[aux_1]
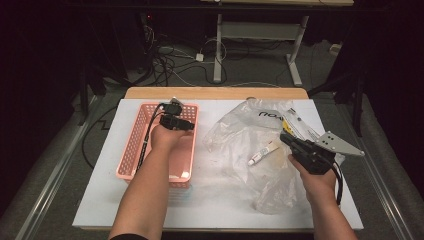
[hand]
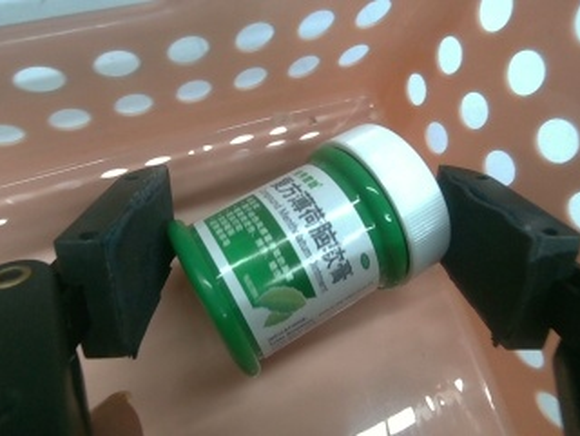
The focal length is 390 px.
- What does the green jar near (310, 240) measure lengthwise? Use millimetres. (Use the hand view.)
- 51 mm
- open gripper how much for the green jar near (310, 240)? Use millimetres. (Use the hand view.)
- 30 mm
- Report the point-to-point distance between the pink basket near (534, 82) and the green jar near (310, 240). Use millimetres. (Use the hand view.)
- 55 mm
